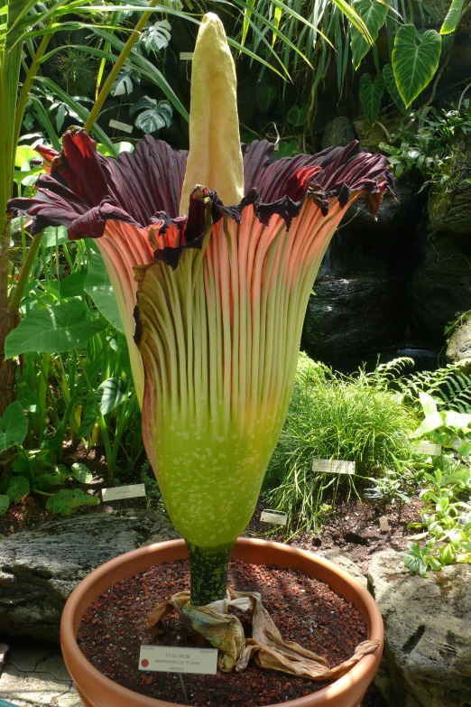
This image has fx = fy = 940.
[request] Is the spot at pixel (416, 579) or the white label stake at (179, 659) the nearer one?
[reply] white label stake at (179, 659)
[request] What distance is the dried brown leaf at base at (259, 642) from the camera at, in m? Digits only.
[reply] 2.36
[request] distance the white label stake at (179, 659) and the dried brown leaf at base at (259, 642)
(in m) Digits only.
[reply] 0.22
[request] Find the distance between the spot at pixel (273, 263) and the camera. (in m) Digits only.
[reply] 2.09
